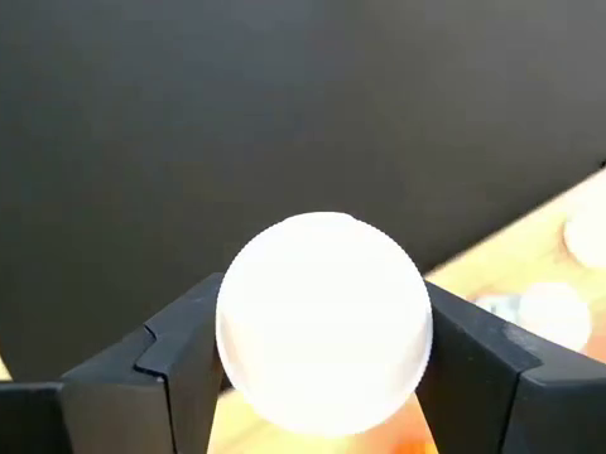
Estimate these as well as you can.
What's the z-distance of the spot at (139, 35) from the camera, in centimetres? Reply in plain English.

The estimated depth of the spot at (139, 35) from the camera is 31.3 centimetres.

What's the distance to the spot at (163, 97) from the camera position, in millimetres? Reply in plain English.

The z-distance from the camera to the spot at (163, 97) is 302 millimetres.

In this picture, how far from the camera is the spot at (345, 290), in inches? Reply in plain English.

Seen from the camera, the spot at (345, 290) lies at a depth of 3.5 inches.

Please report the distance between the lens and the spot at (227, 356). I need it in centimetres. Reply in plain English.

Measured from the camera, the spot at (227, 356) is 8.7 centimetres away.

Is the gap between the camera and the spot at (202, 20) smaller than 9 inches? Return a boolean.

False

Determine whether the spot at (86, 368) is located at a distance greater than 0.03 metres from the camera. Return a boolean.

True

